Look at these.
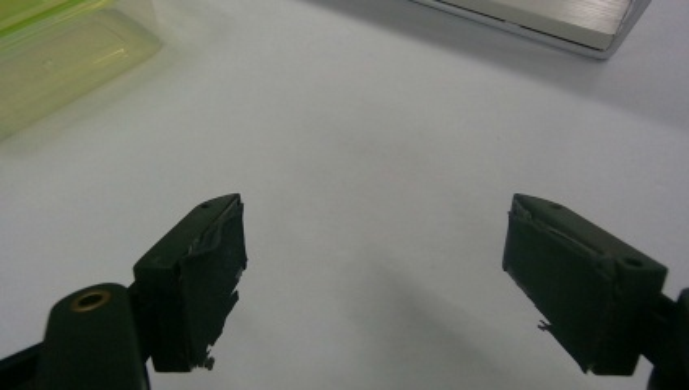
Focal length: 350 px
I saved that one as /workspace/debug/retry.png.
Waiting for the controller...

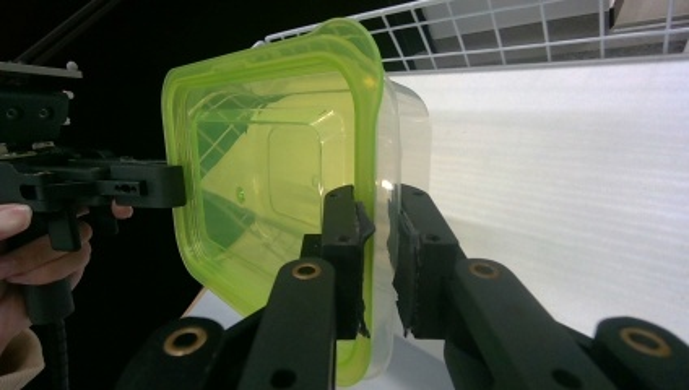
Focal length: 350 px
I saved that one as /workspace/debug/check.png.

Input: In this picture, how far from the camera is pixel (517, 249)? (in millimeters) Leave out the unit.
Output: 335
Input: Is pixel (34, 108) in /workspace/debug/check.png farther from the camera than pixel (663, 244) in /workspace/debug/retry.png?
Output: yes
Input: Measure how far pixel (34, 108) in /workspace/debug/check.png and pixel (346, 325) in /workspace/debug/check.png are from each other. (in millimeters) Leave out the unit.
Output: 262
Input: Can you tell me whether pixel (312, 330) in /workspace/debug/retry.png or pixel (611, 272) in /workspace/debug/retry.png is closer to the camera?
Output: pixel (611, 272) in /workspace/debug/retry.png
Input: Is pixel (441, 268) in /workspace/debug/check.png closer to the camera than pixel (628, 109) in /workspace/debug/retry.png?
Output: yes
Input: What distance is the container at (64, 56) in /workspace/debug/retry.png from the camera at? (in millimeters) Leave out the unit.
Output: 205
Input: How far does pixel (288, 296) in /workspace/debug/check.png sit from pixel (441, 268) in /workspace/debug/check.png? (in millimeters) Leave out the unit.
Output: 33
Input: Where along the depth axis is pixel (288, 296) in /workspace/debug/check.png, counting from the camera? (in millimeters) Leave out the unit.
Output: 62
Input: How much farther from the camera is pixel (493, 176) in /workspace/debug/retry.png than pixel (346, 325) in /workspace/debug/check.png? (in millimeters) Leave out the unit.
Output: 91
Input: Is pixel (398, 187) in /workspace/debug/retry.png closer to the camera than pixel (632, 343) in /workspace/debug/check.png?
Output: no
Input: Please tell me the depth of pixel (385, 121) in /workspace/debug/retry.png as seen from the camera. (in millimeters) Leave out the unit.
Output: 190
